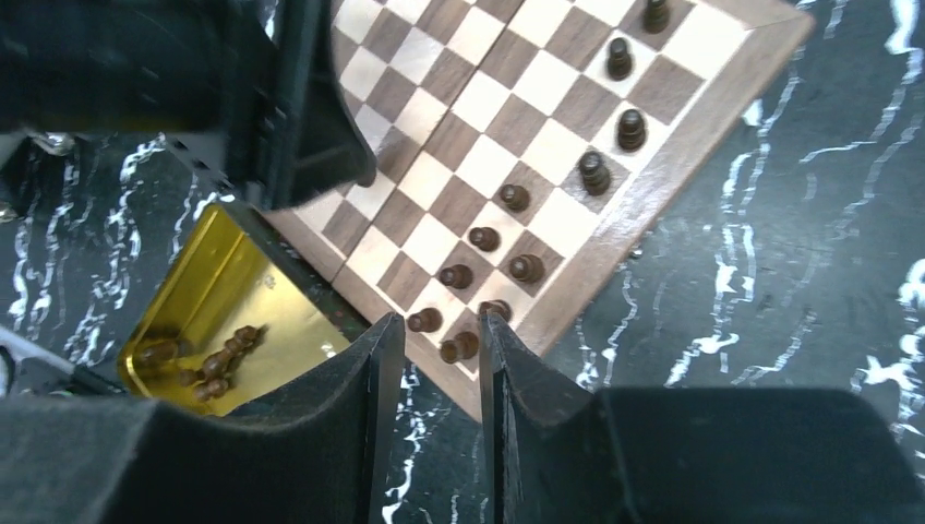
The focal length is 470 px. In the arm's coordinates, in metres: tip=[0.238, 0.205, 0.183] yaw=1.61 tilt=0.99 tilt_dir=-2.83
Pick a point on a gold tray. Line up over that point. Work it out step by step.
Gold tray: at (236, 283)
Going straight down, the gripper lands at: (539, 310)
Gap right in the image ≈ -0.259 m
Gap up in the image ≈ 0.021 m
Image right, in the arm's axes = (cos(yaw), sin(yaw)) = (cos(1.61), sin(1.61)) = (-0.039, 0.999)
Image up, in the arm's axes = (-sin(yaw), cos(yaw)) = (-0.999, -0.039)
Move = gap right × image right + gap up × image up = -0.259 × (-0.039, 0.999) + 0.021 × (-0.999, -0.039) = (-0.011, -0.260) m
New position = tip + move = (0.238, 0.205) + (-0.011, -0.260) = (0.227, -0.055) m
Distance to move = √((-0.011)² + (-0.260)²) = 0.260 m
Lined up before the move (within 0.02 m)? 0.260 ≥ 0.02, so no
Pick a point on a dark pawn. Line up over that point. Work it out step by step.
Dark pawn: at (596, 175)
Going straight down, the gripper lands at: (539, 310)
Gap right in the image ≈ 0.038 m
Gap up in the image ≈ 0.071 m
Image right, in the arm's axes = (cos(yaw), sin(yaw)) = (cos(1.61), sin(1.61)) = (-0.039, 0.999)
Image up, in the arm's axes = (-sin(yaw), cos(yaw)) = (-0.999, -0.039)
Move = gap right × image right + gap up × image up = 0.038 × (-0.039, 0.999) + 0.071 × (-0.999, -0.039) = (-0.072, 0.035) m
New position = tip + move = (0.238, 0.205) + (-0.072, 0.035) = (0.166, 0.240) m
Distance to move = √((-0.072)² + 0.035²) = 0.080 m
Lined up before the move (within 0.02 m)? 0.080 ≥ 0.02, so no
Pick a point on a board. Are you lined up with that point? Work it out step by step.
Board: at (515, 104)
Going straight down, the gripper lands at: (539, 310)
Gap right in the image ≈ -0.012 m
Gap up in the image ≈ 0.127 m
Image right, in the arm's axes = (cos(yaw), sin(yaw)) = (cos(1.61), sin(1.61)) = (-0.039, 0.999)
Image up, in the arm's axes = (-sin(yaw), cos(yaw)) = (-0.999, -0.039)
Move = gap right × image right + gap up × image up = -0.012 × (-0.039, 0.999) + 0.127 × (-0.999, -0.039) = (-0.126, -0.017) m
New position = tip + move = (0.238, 0.205) + (-0.126, -0.017) = (0.112, 0.188) m
Distance to move = √((-0.126)² + (-0.017)²) = 0.127 m
Lined up (within 0.02 m)? 0.127 ≥ 0.02, so no
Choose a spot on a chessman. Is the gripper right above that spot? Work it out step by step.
Chessman: at (209, 376)
Going straight down, the gripper lands at: (539, 310)
Gap right in the image ≈ -0.275 m
Gap up in the image ≈ -0.055 m
Image right, in the arm's axes = (cos(yaw), sin(yaw)) = (cos(1.61), sin(1.61)) = (-0.039, 0.999)
Image up, in the arm's axes = (-sin(yaw), cos(yaw)) = (-0.999, -0.039)
Move = gap right × image right + gap up × image up = -0.275 × (-0.039, 0.999) + (-0.055) × (-0.999, -0.039) = (0.066, -0.273) m
New position = tip + move = (0.238, 0.205) + (0.066, -0.273) = (0.304, -0.068) m
Distance to move = √(0.066² + (-0.273)²) = 0.281 m
Lined up (within 0.02 m)? 0.281 ≥ 0.02, so no
